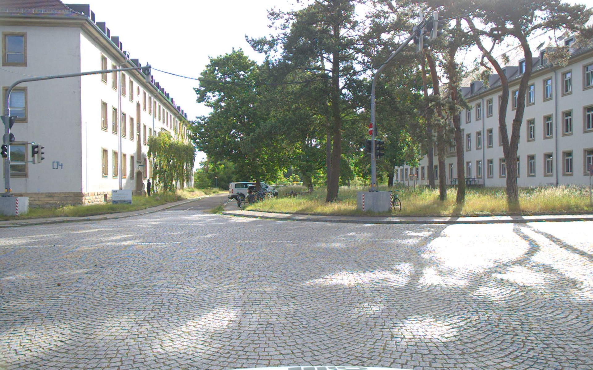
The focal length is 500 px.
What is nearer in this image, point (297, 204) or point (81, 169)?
point (297, 204)

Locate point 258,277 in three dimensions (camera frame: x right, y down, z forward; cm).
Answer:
(-71, 152, 825)

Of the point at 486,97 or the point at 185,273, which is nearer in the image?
the point at 185,273

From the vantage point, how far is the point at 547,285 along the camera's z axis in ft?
25.1

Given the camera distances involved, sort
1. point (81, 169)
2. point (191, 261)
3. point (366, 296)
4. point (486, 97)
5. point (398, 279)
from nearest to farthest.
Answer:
point (366, 296)
point (398, 279)
point (191, 261)
point (81, 169)
point (486, 97)

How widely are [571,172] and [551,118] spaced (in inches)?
225

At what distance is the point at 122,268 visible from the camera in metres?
9.51

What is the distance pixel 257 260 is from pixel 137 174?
4372 centimetres

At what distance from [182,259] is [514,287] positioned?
641 centimetres

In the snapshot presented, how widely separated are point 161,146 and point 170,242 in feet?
133

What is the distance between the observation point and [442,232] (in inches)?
612

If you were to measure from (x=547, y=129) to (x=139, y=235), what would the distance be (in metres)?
45.0

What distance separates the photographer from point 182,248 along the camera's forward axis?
39.5 feet

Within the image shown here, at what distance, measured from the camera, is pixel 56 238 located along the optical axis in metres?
14.9

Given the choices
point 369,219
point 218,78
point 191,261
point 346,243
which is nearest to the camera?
point 191,261

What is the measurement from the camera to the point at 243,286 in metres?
7.61

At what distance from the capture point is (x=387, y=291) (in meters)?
7.20

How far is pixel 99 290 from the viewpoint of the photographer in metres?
7.31

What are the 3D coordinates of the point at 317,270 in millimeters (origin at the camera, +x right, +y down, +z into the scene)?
(298, 1529, 9066)

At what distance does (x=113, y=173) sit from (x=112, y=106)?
17.2 feet

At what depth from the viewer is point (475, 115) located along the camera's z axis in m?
63.9

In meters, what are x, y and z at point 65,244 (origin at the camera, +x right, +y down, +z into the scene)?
(-6.45, 1.62, 13.62)

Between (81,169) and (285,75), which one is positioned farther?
(81,169)
